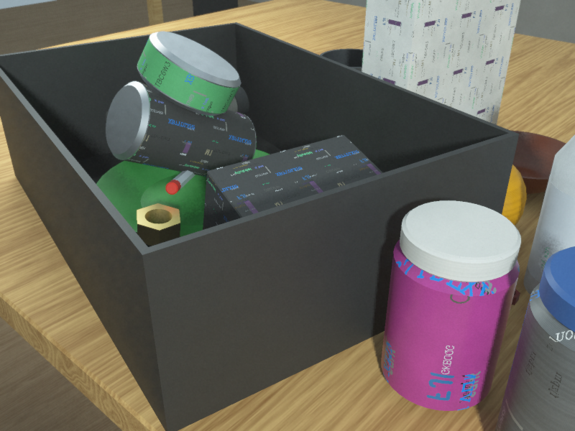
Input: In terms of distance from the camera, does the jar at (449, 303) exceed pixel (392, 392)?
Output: No.
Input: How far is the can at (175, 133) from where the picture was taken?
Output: The image puts the can at (175, 133) at a depth of 49.3 cm.
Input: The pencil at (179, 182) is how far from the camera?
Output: From the viewpoint of this photo, the pencil at (179, 182) is 48.8 cm away.
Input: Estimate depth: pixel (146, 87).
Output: The camera depth at pixel (146, 87) is 48.6 cm.
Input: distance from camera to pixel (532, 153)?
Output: Seen from the camera, pixel (532, 153) lies at a depth of 62.1 cm.
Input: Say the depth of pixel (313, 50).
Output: From where the picture was taken, pixel (313, 50) is about 101.4 cm away.
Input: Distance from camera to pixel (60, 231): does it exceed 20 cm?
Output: Yes.
